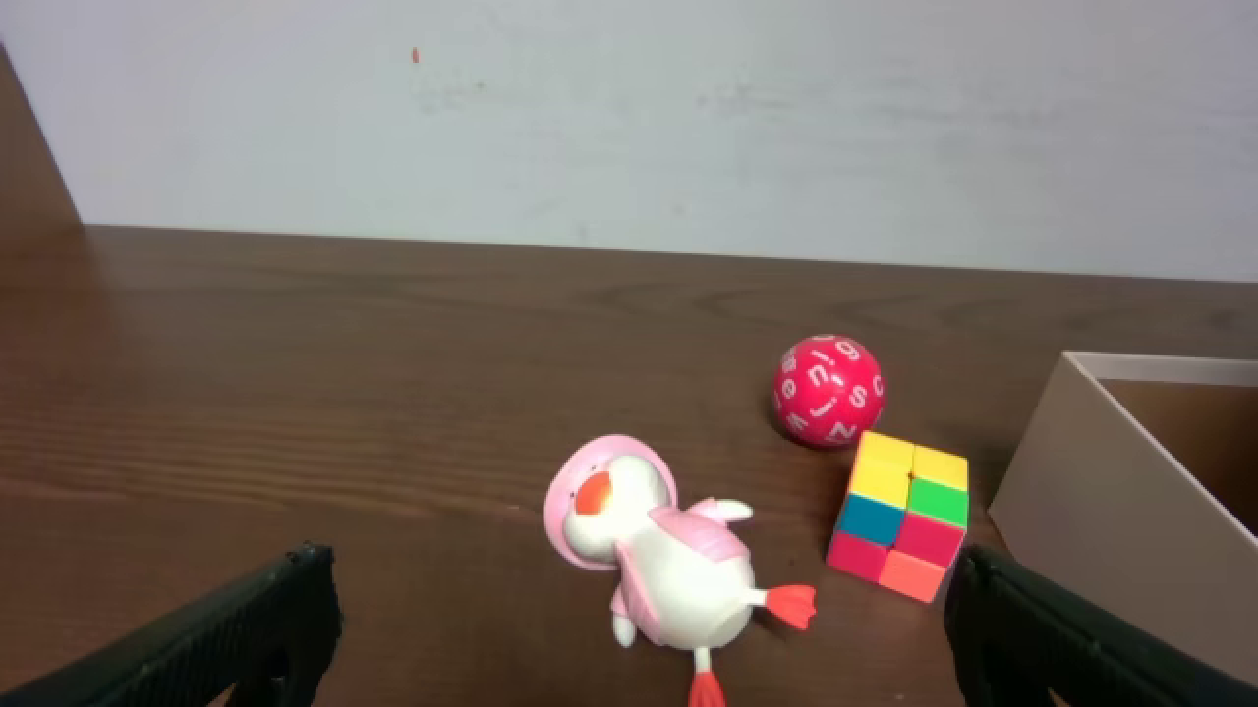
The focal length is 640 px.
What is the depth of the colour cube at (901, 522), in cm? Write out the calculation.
Actual size ≈ 6.6 cm
Edges: (884, 585), (923, 447)
Apparent size = √((923 - 884)² + (585 - 447)²) = 143 px
Distance from the camera = focal length × actual size / apparent size = 640 × 6.6 / 143 = 29.5 cm
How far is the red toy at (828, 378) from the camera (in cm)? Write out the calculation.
Actual size ≈ 6.2 cm
Edges: (828, 334), (828, 444)
Apparent size = 444 - 334 = 110 px
Distance from the camera = focal length × actual size / apparent size = 640 × 6.2 / 110 = 36.1 cm
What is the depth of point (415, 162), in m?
0.564
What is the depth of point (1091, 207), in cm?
57.6
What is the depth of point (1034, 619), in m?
0.075
